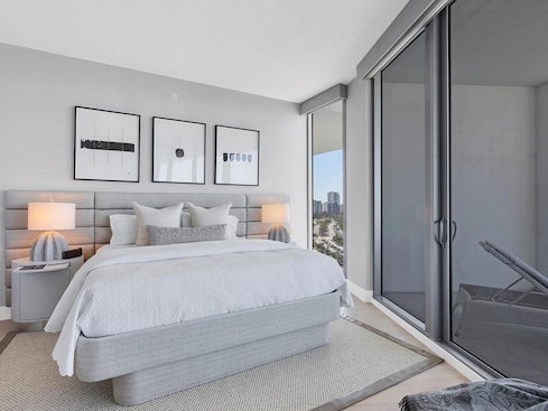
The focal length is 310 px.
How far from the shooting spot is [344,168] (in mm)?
4157

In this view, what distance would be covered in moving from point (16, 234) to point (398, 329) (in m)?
3.77

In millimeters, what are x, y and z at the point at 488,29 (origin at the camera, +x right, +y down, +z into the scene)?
(1390, -1149, 2036)

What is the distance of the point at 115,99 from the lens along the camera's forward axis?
3457 millimetres

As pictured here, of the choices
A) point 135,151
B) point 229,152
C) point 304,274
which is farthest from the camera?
point 229,152

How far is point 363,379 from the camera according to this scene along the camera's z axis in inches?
81.0

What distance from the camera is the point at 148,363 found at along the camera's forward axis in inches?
66.8

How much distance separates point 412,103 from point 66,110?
3546 mm

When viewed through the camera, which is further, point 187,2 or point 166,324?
point 187,2

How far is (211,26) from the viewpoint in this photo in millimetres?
2723

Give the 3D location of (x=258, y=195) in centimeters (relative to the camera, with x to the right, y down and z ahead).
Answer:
(-23, -15, 436)

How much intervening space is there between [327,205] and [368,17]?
2565 mm

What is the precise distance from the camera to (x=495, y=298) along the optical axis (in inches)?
80.1

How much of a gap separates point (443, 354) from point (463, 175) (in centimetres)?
133

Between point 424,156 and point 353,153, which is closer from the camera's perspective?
point 424,156

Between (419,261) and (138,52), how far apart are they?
349 centimetres

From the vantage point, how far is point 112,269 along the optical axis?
189 centimetres

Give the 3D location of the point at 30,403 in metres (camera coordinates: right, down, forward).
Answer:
(-1.40, 1.13, 1.72)

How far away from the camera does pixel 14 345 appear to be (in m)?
2.43

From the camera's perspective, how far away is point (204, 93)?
4.03m

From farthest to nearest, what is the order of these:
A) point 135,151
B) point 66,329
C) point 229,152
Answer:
point 229,152, point 135,151, point 66,329

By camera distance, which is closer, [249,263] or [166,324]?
[166,324]

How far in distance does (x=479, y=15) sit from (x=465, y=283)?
6.06ft
